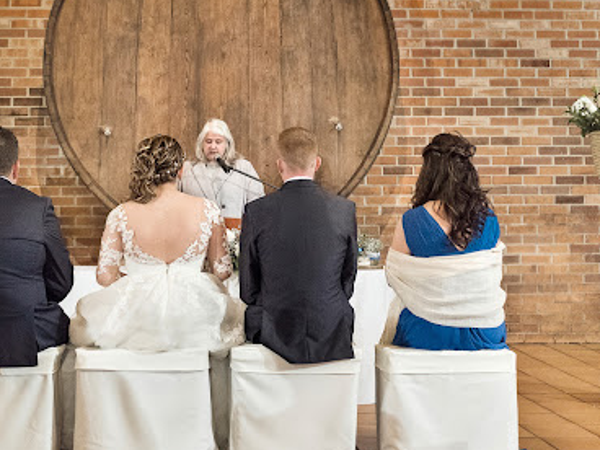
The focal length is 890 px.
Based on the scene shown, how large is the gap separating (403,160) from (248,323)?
2.37 meters

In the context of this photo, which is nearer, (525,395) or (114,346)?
(114,346)

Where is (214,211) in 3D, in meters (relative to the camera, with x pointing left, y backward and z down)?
(0.28, -2.87, -0.04)

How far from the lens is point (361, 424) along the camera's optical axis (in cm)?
350

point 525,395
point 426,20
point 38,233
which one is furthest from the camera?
point 426,20

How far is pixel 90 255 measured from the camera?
4.77 metres

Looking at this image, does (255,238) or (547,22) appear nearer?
(255,238)

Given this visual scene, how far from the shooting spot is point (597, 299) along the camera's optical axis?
16.9ft

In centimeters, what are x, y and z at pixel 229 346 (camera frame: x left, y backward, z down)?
(23, -287, 39)

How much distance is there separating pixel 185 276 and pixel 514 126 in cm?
284

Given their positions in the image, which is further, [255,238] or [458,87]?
[458,87]

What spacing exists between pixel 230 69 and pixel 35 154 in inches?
48.0

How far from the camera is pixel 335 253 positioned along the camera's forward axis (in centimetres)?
274

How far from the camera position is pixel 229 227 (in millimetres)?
3577

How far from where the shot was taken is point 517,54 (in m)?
5.04

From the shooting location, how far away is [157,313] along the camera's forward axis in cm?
274

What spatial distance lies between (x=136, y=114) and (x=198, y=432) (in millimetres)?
2038

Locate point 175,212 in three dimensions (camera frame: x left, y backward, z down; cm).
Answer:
(40, -280, -4)

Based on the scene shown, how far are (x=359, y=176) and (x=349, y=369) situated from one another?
1.80 m

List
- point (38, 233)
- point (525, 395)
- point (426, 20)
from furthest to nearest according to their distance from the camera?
point (426, 20)
point (525, 395)
point (38, 233)

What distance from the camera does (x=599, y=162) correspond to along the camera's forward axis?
3.96 m

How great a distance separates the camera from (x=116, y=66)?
170 inches

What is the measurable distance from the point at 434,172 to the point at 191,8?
203 centimetres
